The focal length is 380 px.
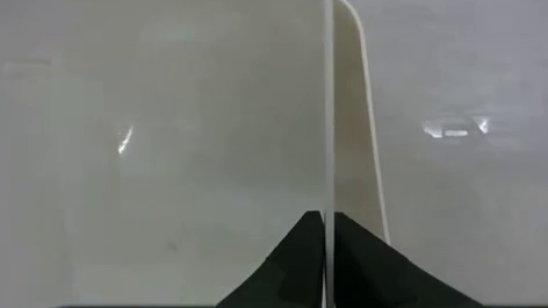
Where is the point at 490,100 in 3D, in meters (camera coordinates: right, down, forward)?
(0.119, -0.029, 0.201)

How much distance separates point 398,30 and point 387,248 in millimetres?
165

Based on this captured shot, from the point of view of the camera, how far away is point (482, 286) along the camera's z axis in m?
0.217

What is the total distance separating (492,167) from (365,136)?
74mm

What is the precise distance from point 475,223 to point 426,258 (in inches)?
1.40

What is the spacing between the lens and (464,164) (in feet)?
0.689

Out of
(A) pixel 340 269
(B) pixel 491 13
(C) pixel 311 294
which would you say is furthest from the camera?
(B) pixel 491 13

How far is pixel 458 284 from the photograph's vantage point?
221 millimetres

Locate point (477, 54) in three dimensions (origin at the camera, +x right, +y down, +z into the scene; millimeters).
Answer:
(111, -54, 199)

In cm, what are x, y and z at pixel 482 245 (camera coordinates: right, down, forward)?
(12.3, 5.4, 21.4)

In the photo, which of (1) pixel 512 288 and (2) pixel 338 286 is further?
(1) pixel 512 288

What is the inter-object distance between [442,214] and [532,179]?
51 millimetres

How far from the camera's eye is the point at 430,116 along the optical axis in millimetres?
211

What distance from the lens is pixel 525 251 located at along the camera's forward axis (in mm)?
208

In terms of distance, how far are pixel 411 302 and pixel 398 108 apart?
6.86 inches

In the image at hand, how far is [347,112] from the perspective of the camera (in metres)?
0.221

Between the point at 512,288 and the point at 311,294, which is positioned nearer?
the point at 311,294

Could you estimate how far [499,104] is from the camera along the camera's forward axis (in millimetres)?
200

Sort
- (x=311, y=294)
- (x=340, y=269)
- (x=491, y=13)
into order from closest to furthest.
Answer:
1. (x=311, y=294)
2. (x=340, y=269)
3. (x=491, y=13)

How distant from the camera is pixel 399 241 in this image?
227mm

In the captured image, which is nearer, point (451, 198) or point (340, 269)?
point (340, 269)

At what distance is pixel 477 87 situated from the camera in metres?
0.202

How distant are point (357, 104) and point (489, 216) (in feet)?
0.331
